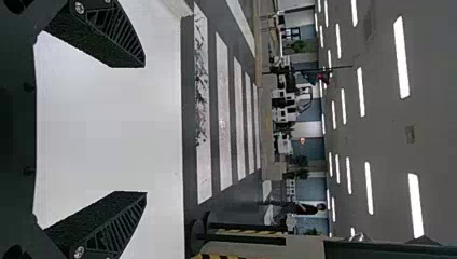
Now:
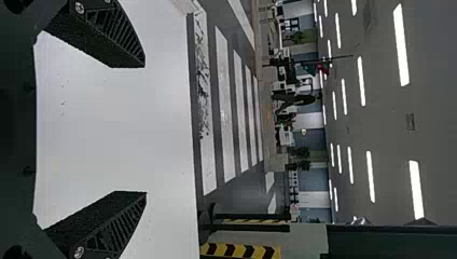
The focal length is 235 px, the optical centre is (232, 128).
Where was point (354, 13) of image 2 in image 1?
[354, 24]
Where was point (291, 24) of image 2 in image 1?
[292, 33]
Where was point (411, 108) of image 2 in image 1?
[411, 120]
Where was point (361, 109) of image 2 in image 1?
[360, 119]
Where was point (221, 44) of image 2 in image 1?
[221, 51]
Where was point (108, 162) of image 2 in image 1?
[77, 178]
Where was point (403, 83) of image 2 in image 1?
[403, 95]
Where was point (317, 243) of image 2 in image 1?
[313, 257]
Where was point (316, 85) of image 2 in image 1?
[315, 94]
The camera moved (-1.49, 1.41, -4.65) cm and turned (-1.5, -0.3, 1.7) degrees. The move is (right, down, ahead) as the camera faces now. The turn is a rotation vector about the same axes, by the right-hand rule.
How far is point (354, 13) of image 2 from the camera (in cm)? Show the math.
In image 1: (354, 24)
Lens distortion: small
With the camera's turn undone = (354, 24) rotated by (1.5, 0.3, -1.7) degrees = (354, 13)
Parallax in x = 354 - 354 = 0 px, too small to triangulate
Depth ≈ 614.7 cm
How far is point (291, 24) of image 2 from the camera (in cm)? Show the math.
In image 1: (292, 33)
Lens distortion: small
With the camera's turn undone = (292, 33) rotated by (1.5, 0.3, -1.7) degrees = (291, 24)
Parallax in x = 291 - 291 = 0 px, too small to triangulate
Depth ≈ 1190.3 cm
